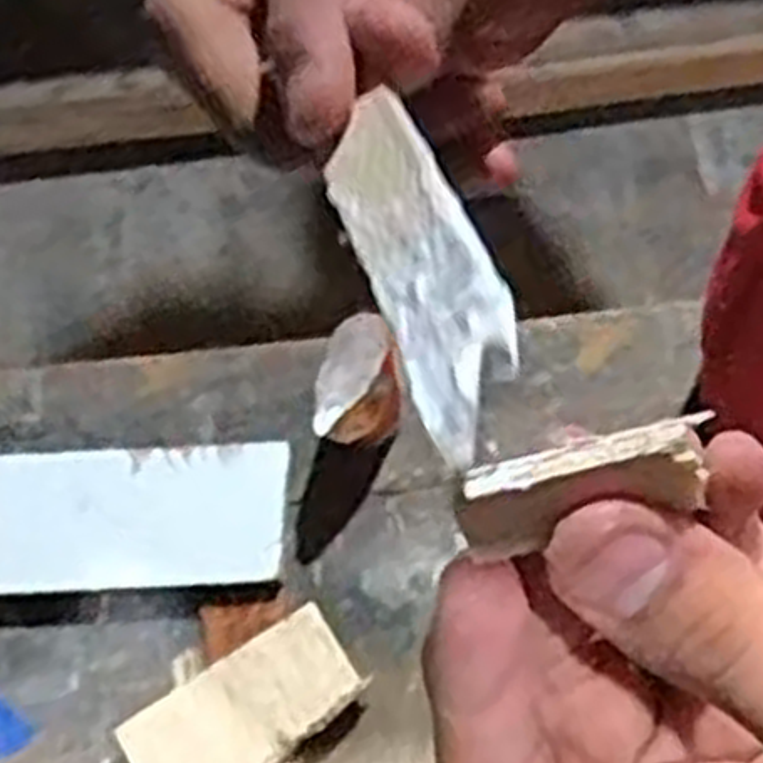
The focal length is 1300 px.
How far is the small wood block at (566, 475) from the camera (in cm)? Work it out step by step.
Edge pixels: (456, 519), (704, 462)
Actual size ≈ 3.7 cm
Apparent size = √((704 - 456)² + (519 - 462)²) = 254 px
Depth = focal length · actual size / apparent size = 1300 · 3.7 / 254 = 18.9 cm
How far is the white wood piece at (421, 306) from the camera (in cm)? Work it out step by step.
Edge pixels: (348, 122), (480, 448)
Actual size ≈ 5.5 cm
Apparent size = √((480 - 348)² + (448 - 122)²) = 352 px
Depth = focal length · actual size / apparent size = 1300 · 5.5 / 352 = 20.3 cm
